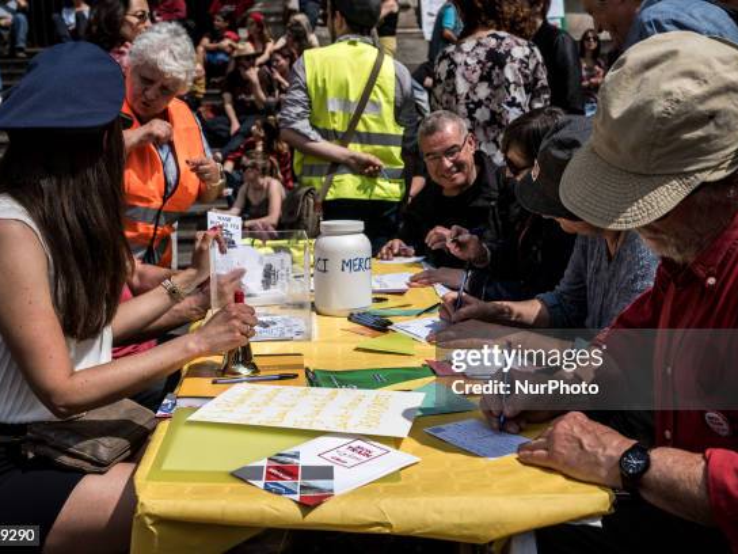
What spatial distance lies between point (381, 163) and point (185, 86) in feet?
4.15

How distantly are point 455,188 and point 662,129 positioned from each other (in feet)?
8.63

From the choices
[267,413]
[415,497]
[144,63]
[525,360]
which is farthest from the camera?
[144,63]

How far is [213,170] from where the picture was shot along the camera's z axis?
367 cm

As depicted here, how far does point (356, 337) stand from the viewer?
258 centimetres

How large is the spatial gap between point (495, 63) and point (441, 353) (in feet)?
7.53

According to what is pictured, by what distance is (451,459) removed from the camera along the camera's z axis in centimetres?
161

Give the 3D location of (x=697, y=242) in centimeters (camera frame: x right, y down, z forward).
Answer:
(61, -6, 157)

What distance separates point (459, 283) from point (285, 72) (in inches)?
282

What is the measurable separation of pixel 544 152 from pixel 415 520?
4.45ft

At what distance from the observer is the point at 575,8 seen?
499 inches

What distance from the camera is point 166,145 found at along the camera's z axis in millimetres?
3580

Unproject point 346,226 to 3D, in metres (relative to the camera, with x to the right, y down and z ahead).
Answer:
(-0.07, -0.17, 2.81)

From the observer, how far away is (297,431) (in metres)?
1.71

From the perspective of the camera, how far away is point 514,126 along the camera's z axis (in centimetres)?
331

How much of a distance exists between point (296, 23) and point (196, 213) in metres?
2.56

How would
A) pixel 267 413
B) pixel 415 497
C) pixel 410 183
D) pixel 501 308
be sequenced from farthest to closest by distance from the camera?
pixel 410 183 > pixel 501 308 > pixel 267 413 > pixel 415 497

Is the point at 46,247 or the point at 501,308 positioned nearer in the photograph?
the point at 46,247

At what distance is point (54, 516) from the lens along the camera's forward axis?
1.84 m

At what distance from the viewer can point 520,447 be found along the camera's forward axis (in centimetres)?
164

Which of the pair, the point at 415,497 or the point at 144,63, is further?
the point at 144,63

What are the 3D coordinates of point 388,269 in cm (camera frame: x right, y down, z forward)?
(9, -3, 385)

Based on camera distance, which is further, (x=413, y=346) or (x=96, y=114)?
(x=413, y=346)
